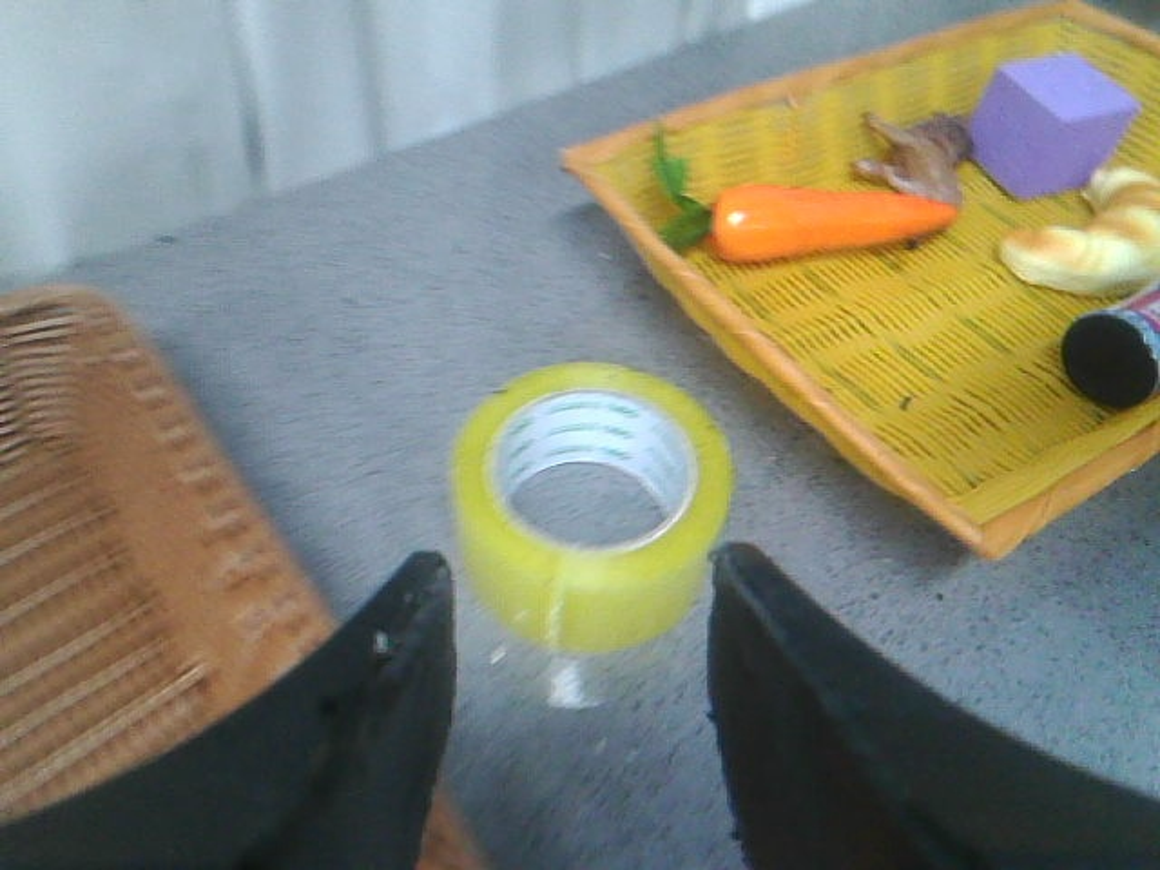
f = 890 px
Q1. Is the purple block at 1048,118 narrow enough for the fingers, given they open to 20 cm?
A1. yes

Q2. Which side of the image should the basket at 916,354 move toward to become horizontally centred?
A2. left

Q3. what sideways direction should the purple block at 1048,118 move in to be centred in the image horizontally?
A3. left

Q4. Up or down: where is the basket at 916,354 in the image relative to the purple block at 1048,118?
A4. down

